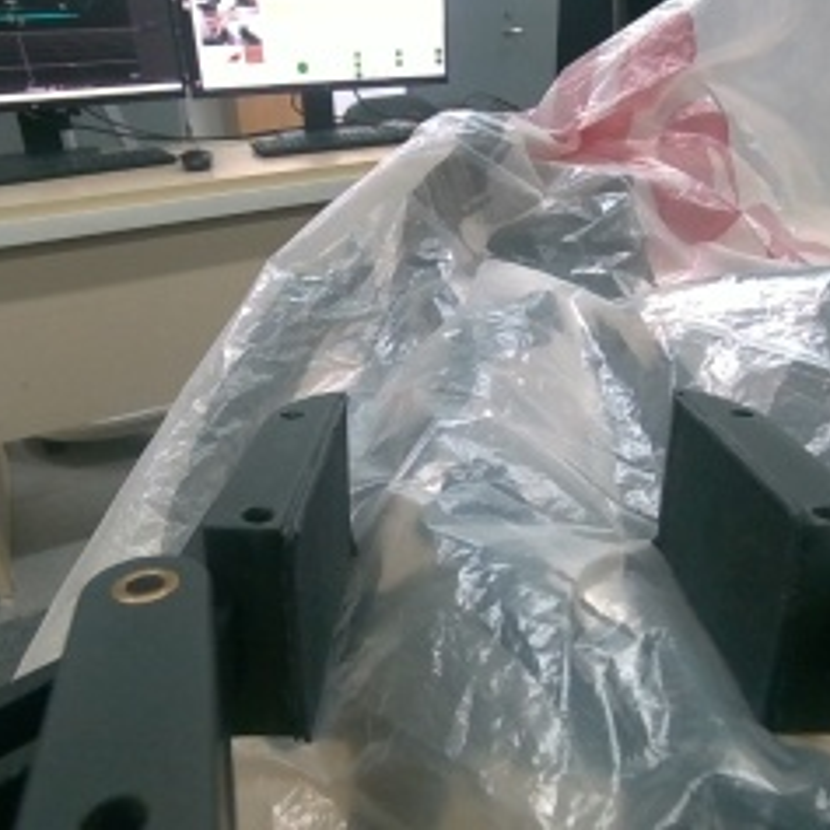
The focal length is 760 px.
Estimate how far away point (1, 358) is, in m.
1.307
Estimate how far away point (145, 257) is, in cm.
133.8
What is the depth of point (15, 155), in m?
1.557
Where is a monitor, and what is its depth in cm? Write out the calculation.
Position in the image: (302, 43)
Endpoints: (190, 61), (443, 61)
Apparent span = 443 - 190 = 253 px
Real span ≈ 57.6 cm
Depth = focal length × real span / apparent span = 760 × 57.6 / 253 = 173.0 cm
